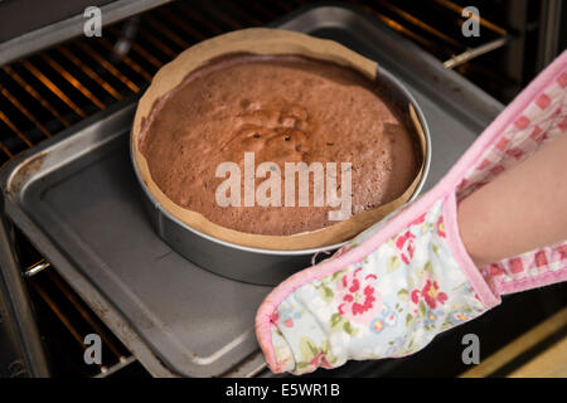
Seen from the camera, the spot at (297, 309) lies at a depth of 0.716 m.
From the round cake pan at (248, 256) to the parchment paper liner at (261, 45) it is 0.206 m.
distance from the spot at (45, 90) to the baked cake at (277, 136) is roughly 0.248 m
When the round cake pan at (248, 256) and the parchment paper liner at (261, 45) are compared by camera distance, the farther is the parchment paper liner.
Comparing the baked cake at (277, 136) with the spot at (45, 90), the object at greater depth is the spot at (45, 90).
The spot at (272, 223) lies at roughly 0.773 m from the camera.
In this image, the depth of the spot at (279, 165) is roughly 0.794 m.
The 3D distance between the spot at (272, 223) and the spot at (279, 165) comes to 0.048 m.
